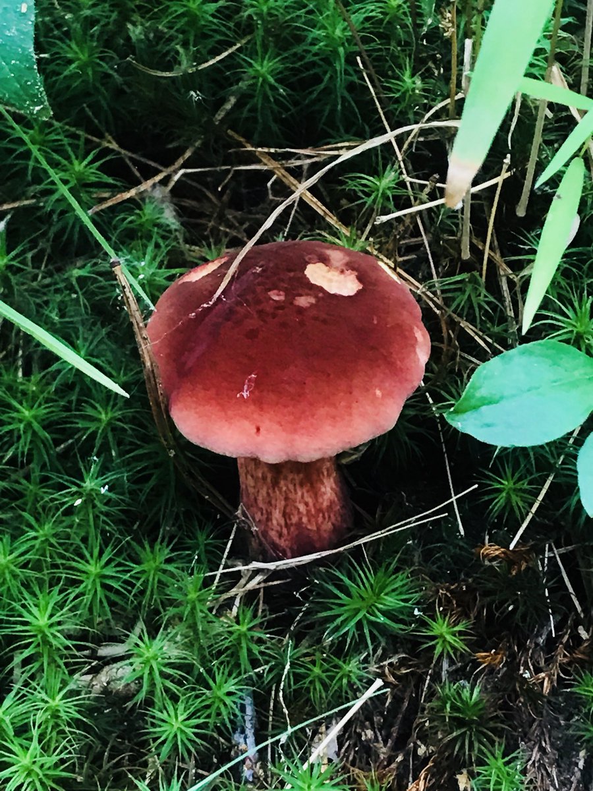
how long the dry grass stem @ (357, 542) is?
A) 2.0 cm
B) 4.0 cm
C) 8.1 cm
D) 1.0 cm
C
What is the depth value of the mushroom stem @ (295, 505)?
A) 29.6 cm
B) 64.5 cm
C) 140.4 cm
A
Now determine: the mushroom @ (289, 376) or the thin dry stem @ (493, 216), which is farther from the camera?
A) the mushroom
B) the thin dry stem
B
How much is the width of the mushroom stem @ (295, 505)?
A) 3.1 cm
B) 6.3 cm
A
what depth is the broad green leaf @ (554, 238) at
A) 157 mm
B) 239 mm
B
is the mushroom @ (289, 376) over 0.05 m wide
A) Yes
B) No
A
